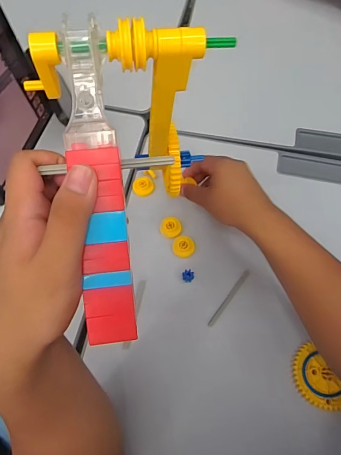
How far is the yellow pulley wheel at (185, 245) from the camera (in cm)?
49.8
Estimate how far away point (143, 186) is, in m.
0.530
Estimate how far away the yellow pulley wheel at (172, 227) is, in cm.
51.0
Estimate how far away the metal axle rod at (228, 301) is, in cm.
47.9
